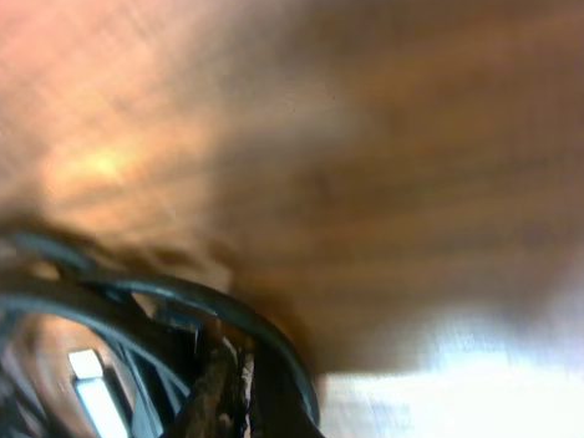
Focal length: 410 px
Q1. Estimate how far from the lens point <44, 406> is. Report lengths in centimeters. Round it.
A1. approximately 13 cm

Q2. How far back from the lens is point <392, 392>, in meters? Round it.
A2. approximately 0.09 m

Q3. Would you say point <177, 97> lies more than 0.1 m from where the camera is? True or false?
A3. false

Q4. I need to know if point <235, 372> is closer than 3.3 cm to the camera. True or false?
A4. false

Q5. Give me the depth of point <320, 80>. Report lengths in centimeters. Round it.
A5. approximately 6 cm

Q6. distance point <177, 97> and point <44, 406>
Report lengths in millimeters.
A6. approximately 125 mm

